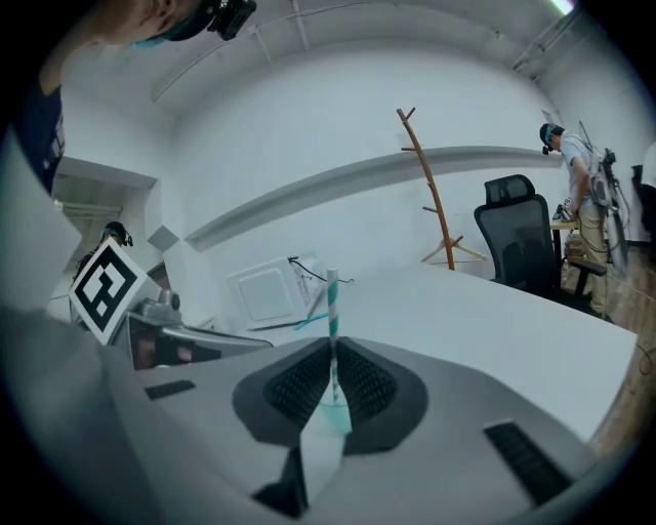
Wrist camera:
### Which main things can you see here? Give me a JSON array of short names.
["gripper", "striped straw", "white table", "office chair", "wooden coat stand", "black-and-white square marker", "people"]

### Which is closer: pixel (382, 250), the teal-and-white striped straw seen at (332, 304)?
the teal-and-white striped straw seen at (332, 304)

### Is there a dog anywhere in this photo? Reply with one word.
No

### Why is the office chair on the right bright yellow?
The office chair on the right isn't yellow; it's black.

